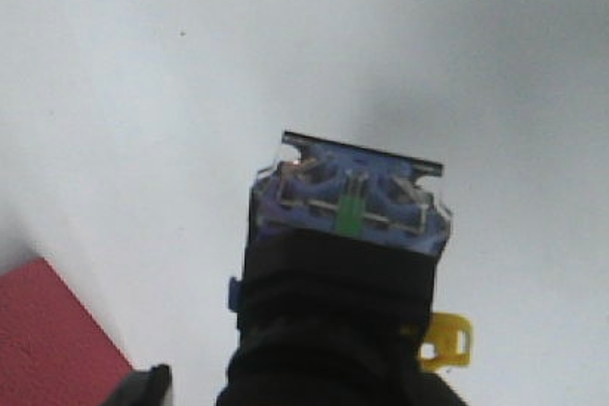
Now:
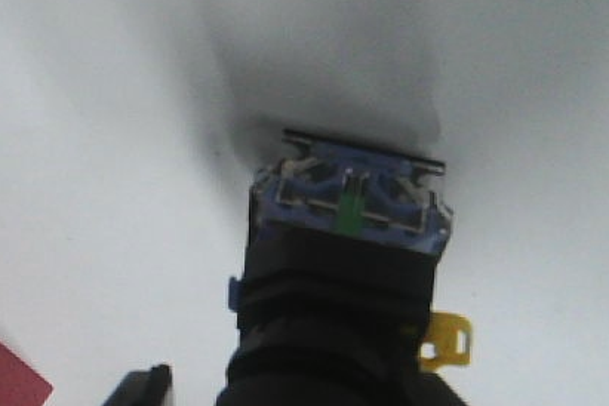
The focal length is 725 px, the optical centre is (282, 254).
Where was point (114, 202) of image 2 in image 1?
[224, 195]
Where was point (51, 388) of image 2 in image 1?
hidden
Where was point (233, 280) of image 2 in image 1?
on the gripper
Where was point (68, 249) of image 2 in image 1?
[181, 240]
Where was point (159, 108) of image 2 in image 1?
[268, 117]
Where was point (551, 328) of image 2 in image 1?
[546, 278]
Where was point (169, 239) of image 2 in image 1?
hidden
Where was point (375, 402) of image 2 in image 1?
on the gripper
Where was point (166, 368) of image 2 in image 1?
on the gripper
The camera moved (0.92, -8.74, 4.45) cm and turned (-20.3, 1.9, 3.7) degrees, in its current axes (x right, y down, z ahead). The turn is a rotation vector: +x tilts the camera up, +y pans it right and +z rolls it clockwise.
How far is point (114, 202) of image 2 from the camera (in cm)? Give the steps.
In image 1: (224, 195)
Lens distortion: small
Without the rotation = (224, 195) rotated by (20.3, -1.9, -3.7) degrees = (180, -79)
Parallax in y = -79 - 202 = -281 px
Pixels from centre = -79 - 254 = -333 px
Depth = (focal length * move down - pixels from centre * move ahead) / parallax = (725 * (-8.74) - (-333) * 4.45) / (-281) = (-6336.5 - (-1481.85)) / (-281) = -4854.65 / (-281) = 17.3 cm
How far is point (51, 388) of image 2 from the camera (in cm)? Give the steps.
In image 1: hidden, so can't triangulate
Depth ≈ 22.6 cm
